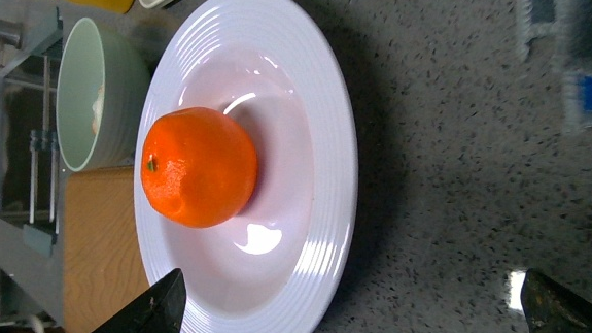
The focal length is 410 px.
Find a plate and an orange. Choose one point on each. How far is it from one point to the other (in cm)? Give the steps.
Plate: at (247, 57), depth ≈ 24.6 cm
Orange: at (200, 165), depth ≈ 22.8 cm
Difference across the image ≈ 7.0 cm
Depth difference = 24.6 - 22.8 = 1.8 cm
Distance = √(difference across the image² + depth difference²) = √(7.0² + 1.8²) = 7.2 cm
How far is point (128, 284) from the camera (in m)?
0.381
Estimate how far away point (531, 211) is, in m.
0.154
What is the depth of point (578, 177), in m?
0.143
